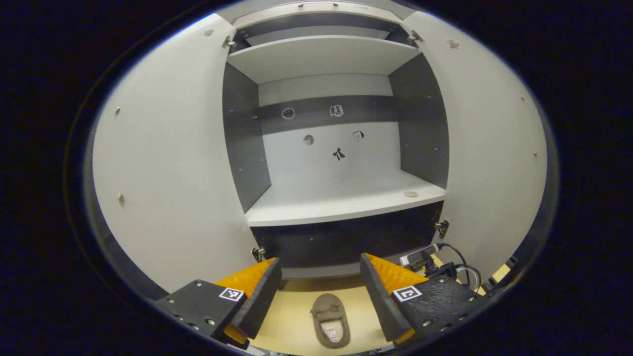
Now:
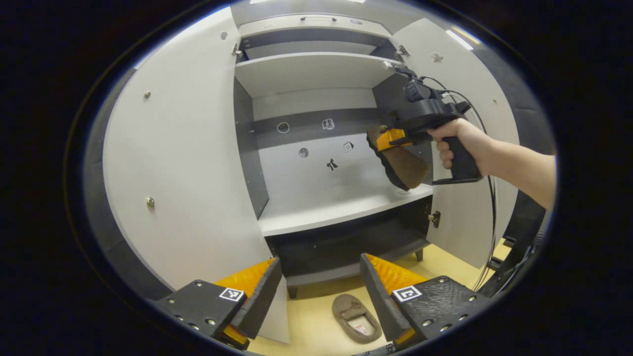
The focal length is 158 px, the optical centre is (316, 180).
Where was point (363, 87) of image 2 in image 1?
[377, 74]
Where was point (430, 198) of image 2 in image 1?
[440, 203]
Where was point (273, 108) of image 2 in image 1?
[279, 93]
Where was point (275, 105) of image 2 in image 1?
[281, 90]
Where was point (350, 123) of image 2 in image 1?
[361, 111]
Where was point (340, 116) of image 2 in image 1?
[350, 103]
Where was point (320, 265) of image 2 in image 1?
[311, 261]
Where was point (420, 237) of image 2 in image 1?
[424, 244]
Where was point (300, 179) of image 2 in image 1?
[305, 168]
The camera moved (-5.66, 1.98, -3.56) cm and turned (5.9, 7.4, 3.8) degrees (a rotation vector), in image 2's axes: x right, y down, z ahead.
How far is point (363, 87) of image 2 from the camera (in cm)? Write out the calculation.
Same point in image 1: (377, 74)
Lens distortion: too large to triangulate
Depth: about 55.4 cm
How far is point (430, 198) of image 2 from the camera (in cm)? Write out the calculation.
Same point in image 1: (440, 203)
Lens distortion: too large to triangulate
Depth: about 37.8 cm
